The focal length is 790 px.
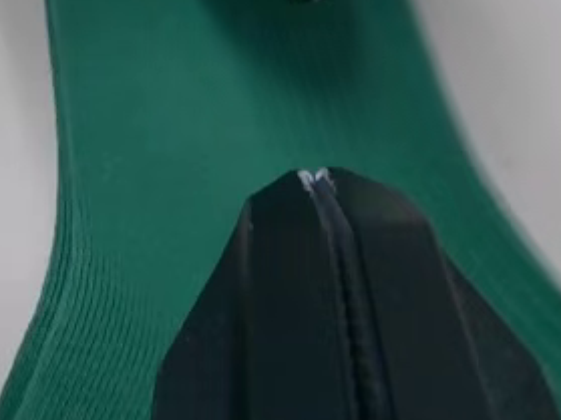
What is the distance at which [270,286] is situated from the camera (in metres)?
0.069

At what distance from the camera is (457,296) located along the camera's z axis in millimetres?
70

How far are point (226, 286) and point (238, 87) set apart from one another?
0.264 ft

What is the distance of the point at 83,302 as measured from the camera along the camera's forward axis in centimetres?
12.9

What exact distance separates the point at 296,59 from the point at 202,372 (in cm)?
9.6

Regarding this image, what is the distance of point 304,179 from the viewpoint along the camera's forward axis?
0.280 feet

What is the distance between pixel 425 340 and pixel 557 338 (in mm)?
76

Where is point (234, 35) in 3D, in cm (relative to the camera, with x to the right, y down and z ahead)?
(-0.9, -3.5, 15.3)

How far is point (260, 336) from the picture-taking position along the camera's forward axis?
65 millimetres

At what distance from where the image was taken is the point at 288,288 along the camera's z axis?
6.8 cm

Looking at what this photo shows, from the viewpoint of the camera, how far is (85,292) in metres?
0.131

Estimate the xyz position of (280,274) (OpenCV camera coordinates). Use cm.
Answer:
(0.0, 0.5, 7.0)

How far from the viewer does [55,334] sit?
12.7 cm

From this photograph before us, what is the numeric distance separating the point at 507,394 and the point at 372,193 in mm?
25

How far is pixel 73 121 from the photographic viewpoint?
6.13 inches

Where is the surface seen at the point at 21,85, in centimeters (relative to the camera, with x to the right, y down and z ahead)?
(-5.6, -2.7, 16.6)
